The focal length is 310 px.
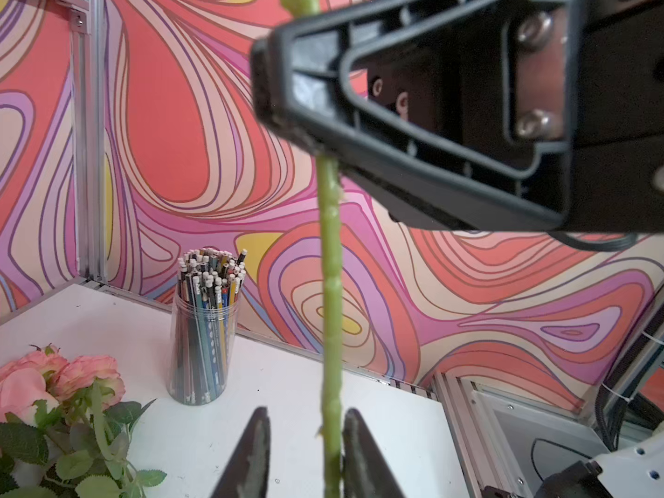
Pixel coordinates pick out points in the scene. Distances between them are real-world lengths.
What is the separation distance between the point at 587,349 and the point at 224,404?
2.086 feet

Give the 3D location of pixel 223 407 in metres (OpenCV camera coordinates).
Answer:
(-0.154, 0.207, 0.425)

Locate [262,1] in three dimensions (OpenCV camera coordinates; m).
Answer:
(-0.104, -0.337, 0.445)

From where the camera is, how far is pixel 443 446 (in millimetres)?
492

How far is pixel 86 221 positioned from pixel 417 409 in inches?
27.09

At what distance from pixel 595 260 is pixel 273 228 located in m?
0.538

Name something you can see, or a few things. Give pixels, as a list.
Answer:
- stem (330, 311)

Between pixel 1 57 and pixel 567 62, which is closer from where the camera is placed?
pixel 567 62

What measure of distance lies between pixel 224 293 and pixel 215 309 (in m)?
0.022

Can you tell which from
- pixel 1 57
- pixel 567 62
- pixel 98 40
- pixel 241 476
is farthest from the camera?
pixel 98 40

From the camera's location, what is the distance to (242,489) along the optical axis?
0.064m

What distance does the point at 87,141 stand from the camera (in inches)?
20.16

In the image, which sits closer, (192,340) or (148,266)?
(192,340)

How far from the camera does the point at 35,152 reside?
447 mm

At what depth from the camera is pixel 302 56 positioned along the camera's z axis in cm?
6.3

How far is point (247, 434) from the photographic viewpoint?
0.261 feet

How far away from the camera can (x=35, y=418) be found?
269 mm

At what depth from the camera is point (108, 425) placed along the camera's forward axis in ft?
0.982
